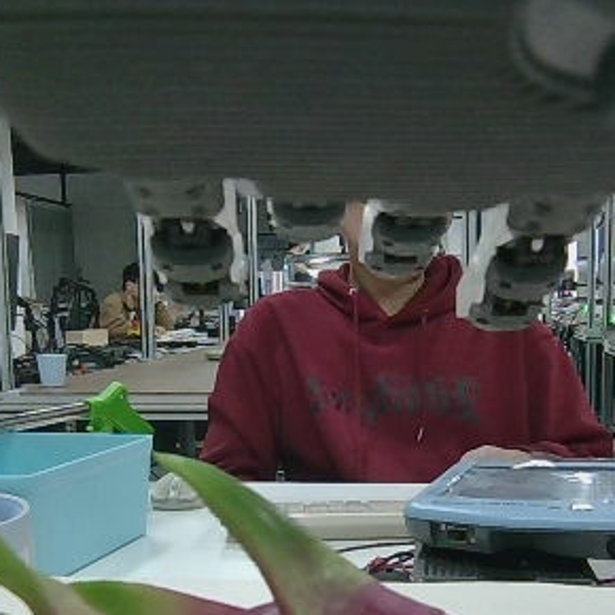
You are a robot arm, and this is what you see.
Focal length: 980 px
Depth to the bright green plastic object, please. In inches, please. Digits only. 48.1
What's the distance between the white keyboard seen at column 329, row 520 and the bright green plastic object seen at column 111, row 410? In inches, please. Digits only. 14.9
